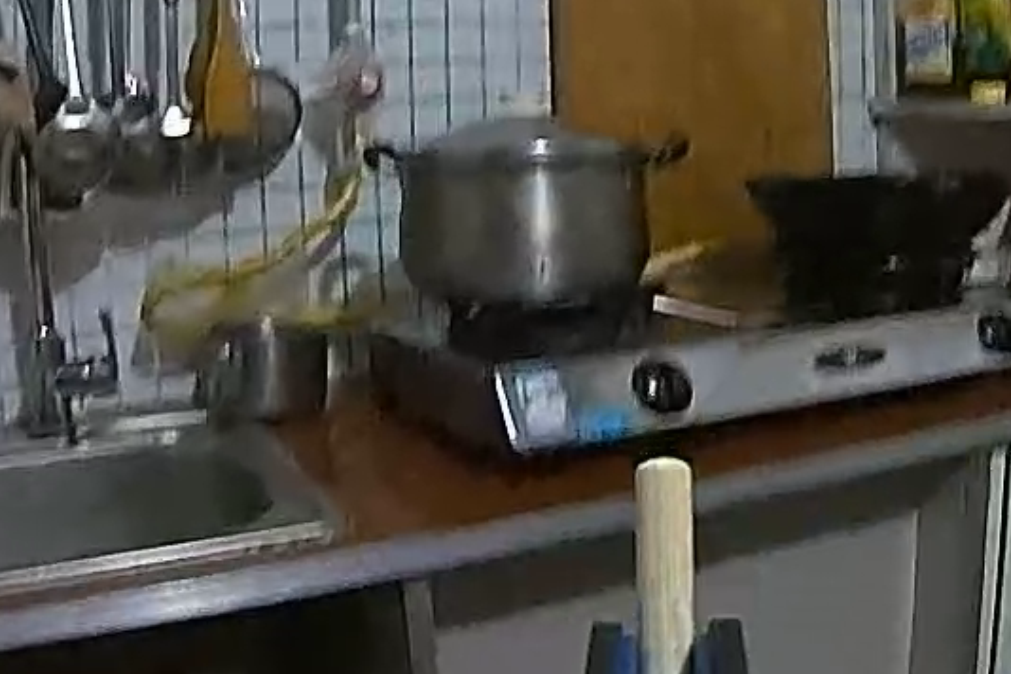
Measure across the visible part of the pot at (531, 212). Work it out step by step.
Actual size ≈ 17.7 cm
Opposite edges: (527, 116), (527, 307)
Apparent size = 307 − 116 = 191 px
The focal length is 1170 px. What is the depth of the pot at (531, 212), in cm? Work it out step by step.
Depth = focal length × actual size ÷ apparent size = 1170 × 17.7 ÷ 191 = 108.4 cm
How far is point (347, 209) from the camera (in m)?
1.30
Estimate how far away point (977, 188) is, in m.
1.27
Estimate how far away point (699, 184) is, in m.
1.54
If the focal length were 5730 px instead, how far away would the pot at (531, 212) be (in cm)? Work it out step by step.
Depth = focal length × actual size ÷ apparent size = 5730 × 17.7 ÷ 191 = 531.0 cm
